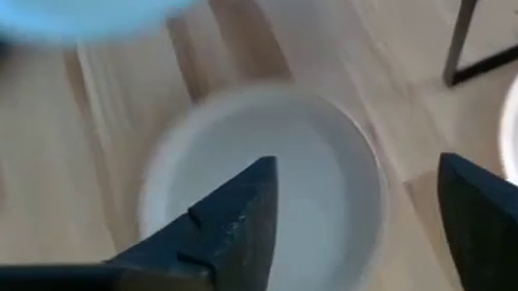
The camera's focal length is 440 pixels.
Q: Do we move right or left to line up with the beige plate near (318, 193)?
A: To center on the beige plate near (318, 193), the arm must translate left.
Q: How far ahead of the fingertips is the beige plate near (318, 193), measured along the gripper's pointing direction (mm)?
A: Ignoring sideways offset, the beige plate near (318, 193) is ahead of the fingertips along the gripper's pointing direction by 195 millimetres.
